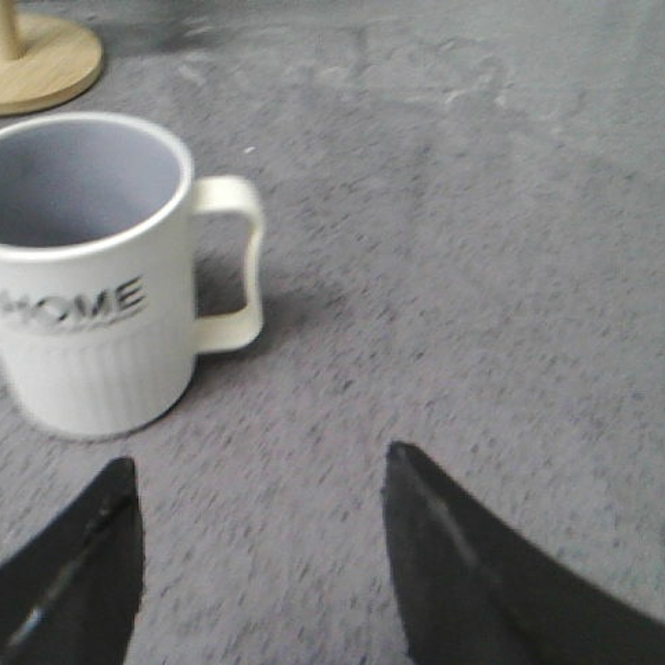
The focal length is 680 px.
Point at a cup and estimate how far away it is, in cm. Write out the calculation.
Location: (63, 214)
Edges: (51, 115), (181, 394)
Size in the image = √((181 − 51)² + (394 − 115)²) = 308 px
Real size ≈ 11.4 cm
Distance from the camera = focal length × real size ÷ size in the image = 680 × 11.4 ÷ 308 = 25.2 cm
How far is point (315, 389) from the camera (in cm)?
27.7
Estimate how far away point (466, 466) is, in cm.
25.2
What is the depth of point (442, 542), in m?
0.09
